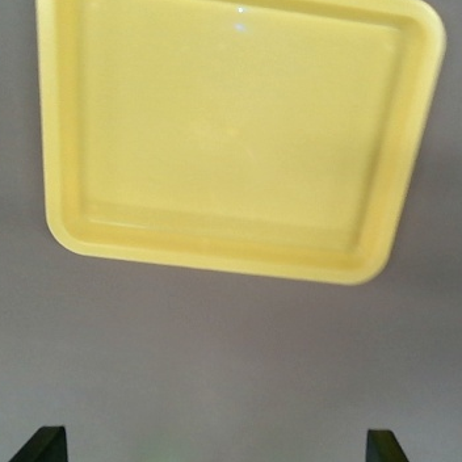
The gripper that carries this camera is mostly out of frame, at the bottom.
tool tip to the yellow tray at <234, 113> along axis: 13 inches.
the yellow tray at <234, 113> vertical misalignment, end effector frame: Up: 6 inches.
